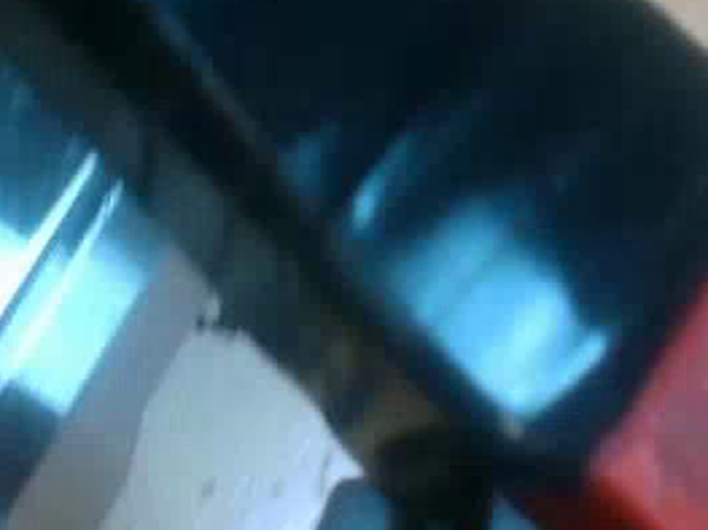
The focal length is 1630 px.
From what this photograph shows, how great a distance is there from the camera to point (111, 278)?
0.232 metres

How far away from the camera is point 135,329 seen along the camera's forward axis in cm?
24.3

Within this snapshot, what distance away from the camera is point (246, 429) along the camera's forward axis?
28.3 centimetres

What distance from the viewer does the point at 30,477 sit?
0.229m

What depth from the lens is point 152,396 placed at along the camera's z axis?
0.277 meters

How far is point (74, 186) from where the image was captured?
9.15 inches

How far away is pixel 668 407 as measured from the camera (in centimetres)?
9.1

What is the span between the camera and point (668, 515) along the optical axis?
9.0cm

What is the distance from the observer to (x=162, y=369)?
273mm
